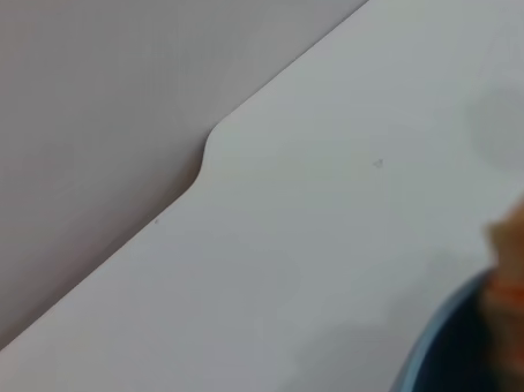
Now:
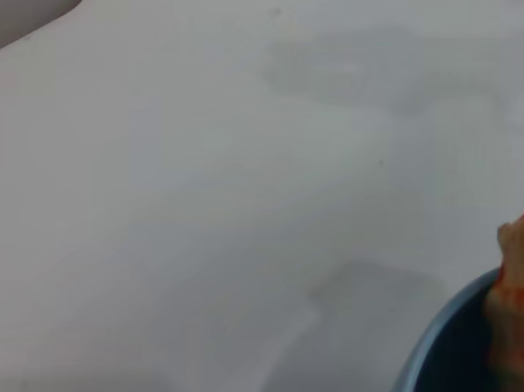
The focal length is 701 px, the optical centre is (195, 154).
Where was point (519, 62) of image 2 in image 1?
out of view
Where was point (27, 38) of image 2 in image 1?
[154, 222]
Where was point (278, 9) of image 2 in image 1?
[378, 162]
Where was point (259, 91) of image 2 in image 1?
[374, 251]
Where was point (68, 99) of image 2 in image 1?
[200, 280]
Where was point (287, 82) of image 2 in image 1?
[400, 238]
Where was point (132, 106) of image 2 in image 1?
[259, 281]
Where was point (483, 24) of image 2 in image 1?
out of view
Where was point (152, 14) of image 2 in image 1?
[262, 183]
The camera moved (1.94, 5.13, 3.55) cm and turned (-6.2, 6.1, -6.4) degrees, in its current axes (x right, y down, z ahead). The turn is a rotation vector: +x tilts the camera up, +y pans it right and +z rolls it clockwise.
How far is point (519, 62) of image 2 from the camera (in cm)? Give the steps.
Match in image 1: out of view, so can't triangulate
Depth: about 39.6 cm
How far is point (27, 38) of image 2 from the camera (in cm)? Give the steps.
Match in image 1: (154, 222)
Lens distortion: small
Corrected for the turn = (154, 222) rotated by (6.2, -6.1, 6.4) degrees = (76, 137)
Shift in y = 137 - 38 = 99 px
Pixels from centre = 137 - 154 = -17 px
Depth = (focal length * move down - pixels from centre * move ahead) / shift = (701 * 5.13 - (-17) * 3.55) / 99 = (3596.13 - (-60.35)) / 99 = 3656.48 / 99 = 36.9 cm
